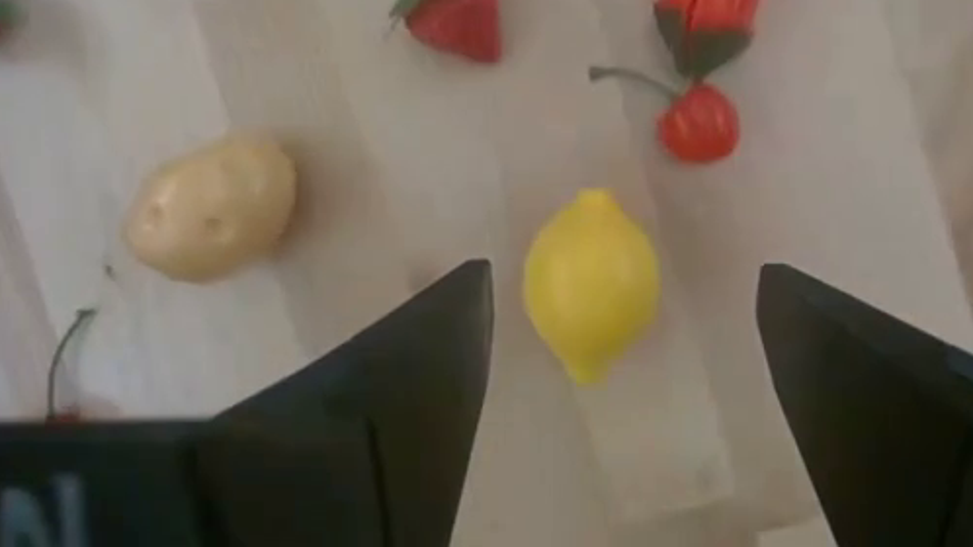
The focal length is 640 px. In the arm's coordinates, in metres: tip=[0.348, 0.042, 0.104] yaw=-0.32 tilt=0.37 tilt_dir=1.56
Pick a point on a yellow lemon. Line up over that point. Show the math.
Yellow lemon: pixel (591, 284)
Spot straight below the gripper: (642, 250)
Offset right in the picture: about -0.015 m
Offset up in the picture: about -0.009 m
Picture right, in the arm's axes = (cos(yaw), sin(yaw)) = (cos(-0.32), sin(-0.32)) = (0.949, -0.315)
Picture up, in the arm's axes = (-sin(yaw), cos(yaw)) = (0.315, 0.949)
Move = offset right * picture right + offset up * picture up = -0.015 * (0.949, -0.315) + (-0.009) * (0.315, 0.949) = (-0.017, -0.004) m
New position = tip + move = (0.348, 0.042) + (-0.017, -0.004) = (0.331, 0.038) m
Distance to move = sqrt((-0.017)^2 + (-0.004)^2) = 0.017 m
Lined up before the move (within 0.02 m)? 0.017 < 0.02, so yes
